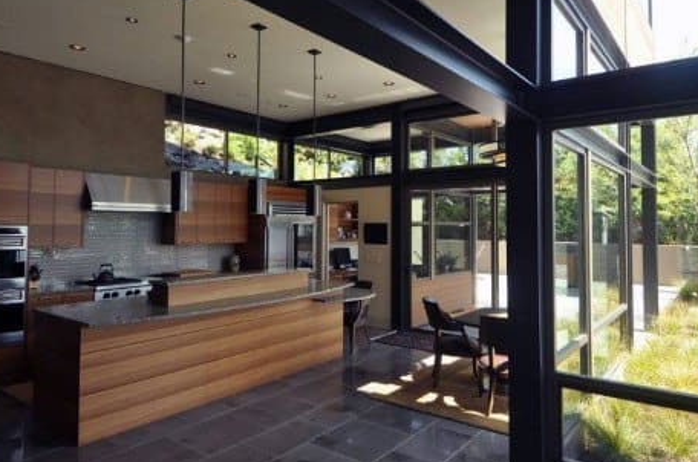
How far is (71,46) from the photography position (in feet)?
17.4

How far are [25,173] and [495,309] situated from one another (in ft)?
17.2

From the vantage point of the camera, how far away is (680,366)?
293 cm

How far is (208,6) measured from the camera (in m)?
4.29

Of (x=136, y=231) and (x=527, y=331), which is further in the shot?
(x=136, y=231)

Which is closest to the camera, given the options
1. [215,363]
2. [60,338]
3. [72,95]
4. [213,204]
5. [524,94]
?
[524,94]

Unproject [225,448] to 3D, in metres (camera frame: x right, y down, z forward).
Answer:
(-0.89, 1.58, 3.65)

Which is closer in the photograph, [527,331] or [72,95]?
[527,331]

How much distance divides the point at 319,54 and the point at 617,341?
4.11 m

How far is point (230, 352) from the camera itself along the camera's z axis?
482cm

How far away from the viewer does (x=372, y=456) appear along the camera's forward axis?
11.5 ft

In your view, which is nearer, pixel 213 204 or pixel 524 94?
pixel 524 94

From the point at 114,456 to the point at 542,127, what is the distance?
12.0 ft

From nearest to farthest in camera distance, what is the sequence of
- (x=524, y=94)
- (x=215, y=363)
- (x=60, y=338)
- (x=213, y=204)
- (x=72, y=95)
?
(x=524, y=94)
(x=60, y=338)
(x=215, y=363)
(x=72, y=95)
(x=213, y=204)

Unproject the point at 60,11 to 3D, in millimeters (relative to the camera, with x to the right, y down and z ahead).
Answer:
(-2588, -1977, 4419)

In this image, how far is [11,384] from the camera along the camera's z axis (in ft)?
17.1

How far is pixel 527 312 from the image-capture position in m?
3.00

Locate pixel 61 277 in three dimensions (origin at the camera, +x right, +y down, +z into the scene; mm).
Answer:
(-3428, 552, 6010)

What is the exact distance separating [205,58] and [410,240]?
3.97m

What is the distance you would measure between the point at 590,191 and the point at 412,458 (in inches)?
91.4

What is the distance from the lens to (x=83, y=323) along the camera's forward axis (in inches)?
143

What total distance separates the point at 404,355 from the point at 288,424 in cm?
239

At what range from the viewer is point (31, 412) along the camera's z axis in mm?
4432
